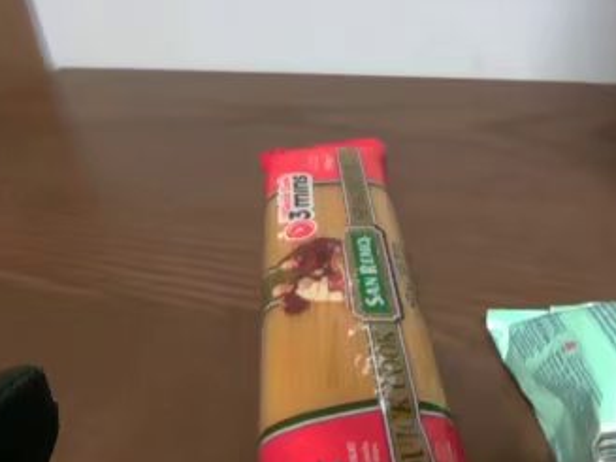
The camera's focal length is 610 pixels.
Tell me the sideways offset of the green packet relative to the end effector. Reply in plain English.

9.8 centimetres right or so.

Forward distance along the gripper's pointing direction, fingertips to the green packet? Reply in plain English.

Close to 13.3 centimetres.

